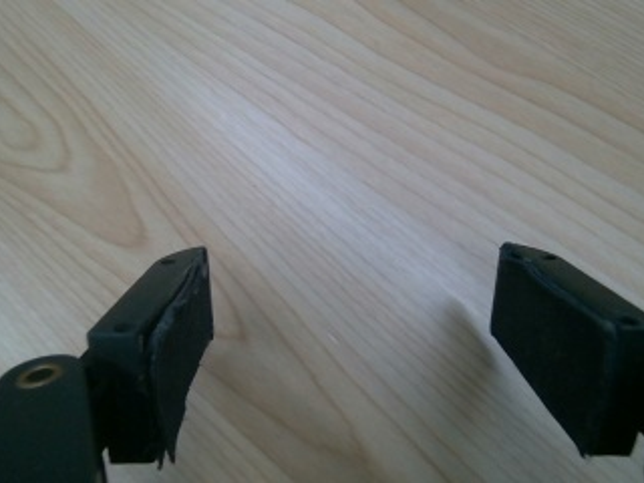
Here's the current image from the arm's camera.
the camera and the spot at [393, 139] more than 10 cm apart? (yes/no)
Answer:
yes
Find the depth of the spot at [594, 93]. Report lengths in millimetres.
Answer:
Estimated at 145 mm.
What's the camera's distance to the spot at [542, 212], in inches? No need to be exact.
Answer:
The spot at [542, 212] sits about 5 in away.
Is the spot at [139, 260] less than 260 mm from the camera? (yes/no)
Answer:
yes
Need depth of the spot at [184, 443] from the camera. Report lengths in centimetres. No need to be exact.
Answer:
Maybe 10 cm.
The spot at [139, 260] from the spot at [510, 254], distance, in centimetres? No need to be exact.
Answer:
About 9 cm, straight-line.
